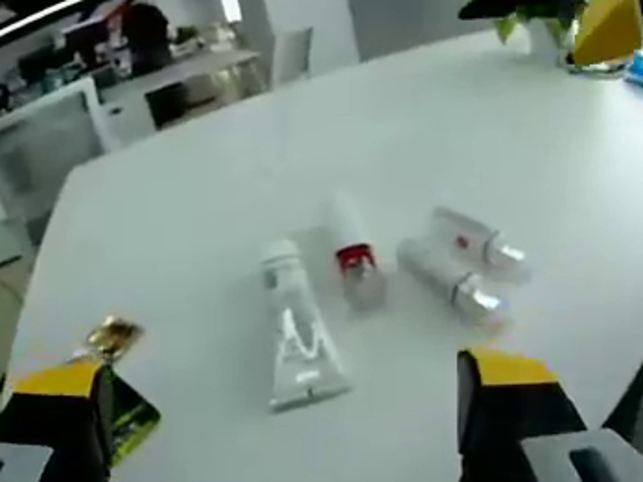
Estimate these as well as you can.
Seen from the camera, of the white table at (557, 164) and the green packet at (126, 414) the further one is the white table.
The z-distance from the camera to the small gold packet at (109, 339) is 36.3 centimetres.
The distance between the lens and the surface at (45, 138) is 91.9 centimetres.
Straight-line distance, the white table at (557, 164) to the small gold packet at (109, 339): 59.8 centimetres.
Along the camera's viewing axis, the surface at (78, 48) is 368.3 centimetres out.
